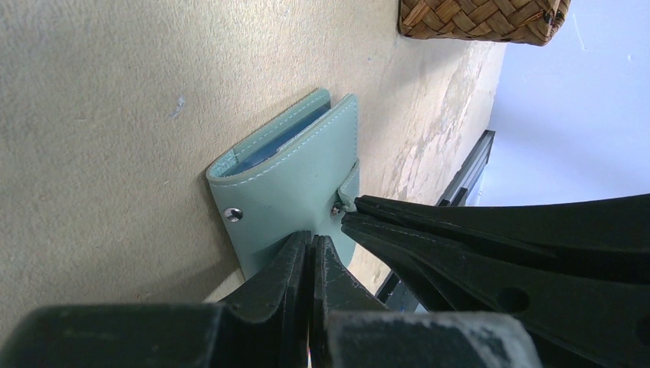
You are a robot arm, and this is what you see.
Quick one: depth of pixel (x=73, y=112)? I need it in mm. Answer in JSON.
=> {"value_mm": 76}
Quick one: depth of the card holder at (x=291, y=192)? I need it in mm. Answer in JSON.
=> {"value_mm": 129}
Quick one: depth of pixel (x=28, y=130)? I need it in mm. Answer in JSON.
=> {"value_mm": 71}
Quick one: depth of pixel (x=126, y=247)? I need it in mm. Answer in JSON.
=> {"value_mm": 96}
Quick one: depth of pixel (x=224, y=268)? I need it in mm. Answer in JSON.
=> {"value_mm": 134}
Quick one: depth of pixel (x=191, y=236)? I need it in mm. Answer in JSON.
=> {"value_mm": 115}
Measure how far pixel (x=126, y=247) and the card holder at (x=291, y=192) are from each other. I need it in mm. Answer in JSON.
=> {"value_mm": 58}
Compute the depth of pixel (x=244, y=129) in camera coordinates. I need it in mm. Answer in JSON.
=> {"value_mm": 122}
